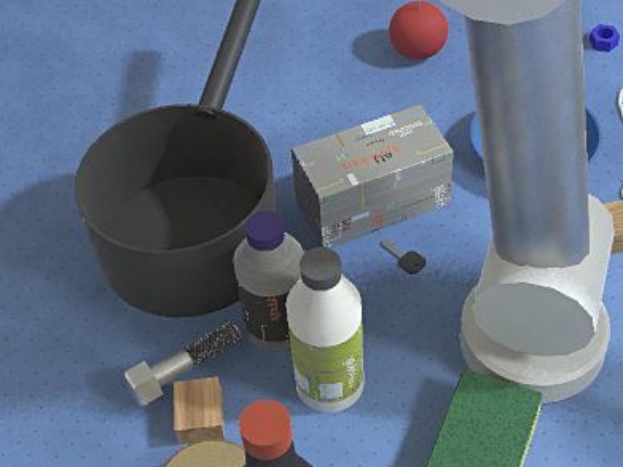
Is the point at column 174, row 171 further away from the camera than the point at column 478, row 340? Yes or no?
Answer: yes
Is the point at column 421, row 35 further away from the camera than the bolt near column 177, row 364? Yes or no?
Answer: yes
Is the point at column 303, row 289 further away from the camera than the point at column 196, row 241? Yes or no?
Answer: no
